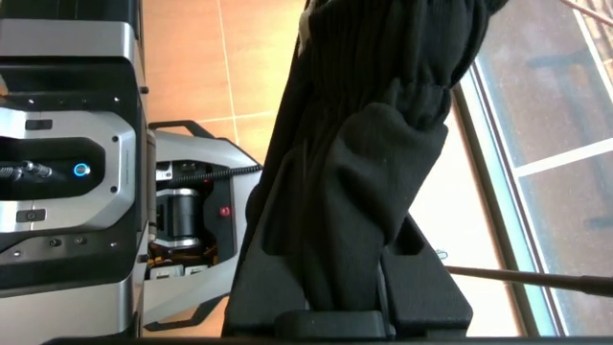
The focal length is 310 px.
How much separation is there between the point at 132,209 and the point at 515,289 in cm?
132.5

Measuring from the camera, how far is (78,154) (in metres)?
0.37

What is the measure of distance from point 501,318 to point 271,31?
1401 millimetres

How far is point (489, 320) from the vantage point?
1.08m

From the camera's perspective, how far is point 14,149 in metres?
0.35

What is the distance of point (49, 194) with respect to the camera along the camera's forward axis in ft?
1.15

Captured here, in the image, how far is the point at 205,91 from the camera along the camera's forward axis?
3.881 feet

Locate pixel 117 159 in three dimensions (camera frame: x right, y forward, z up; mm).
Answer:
(-217, 361, 17)

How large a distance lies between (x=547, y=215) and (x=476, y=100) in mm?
516

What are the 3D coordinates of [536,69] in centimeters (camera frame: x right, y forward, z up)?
(86.2, 110.5, 38.2)

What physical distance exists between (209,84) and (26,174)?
0.91m

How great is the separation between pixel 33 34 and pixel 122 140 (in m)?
0.17

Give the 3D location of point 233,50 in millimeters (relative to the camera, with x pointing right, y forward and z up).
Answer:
(-275, 1232, 496)

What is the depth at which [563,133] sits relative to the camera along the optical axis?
1.04 meters

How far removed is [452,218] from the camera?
3.769 feet

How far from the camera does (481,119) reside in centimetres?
122.1

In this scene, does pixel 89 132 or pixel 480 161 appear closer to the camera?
pixel 89 132

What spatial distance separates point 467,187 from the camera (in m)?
1.18

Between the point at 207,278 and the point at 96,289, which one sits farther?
the point at 207,278

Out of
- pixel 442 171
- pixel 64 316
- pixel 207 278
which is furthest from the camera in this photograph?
pixel 442 171

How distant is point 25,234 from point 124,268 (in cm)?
11.0

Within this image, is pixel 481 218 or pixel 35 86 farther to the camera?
pixel 481 218

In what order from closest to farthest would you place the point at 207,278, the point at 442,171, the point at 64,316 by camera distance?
the point at 64,316, the point at 207,278, the point at 442,171
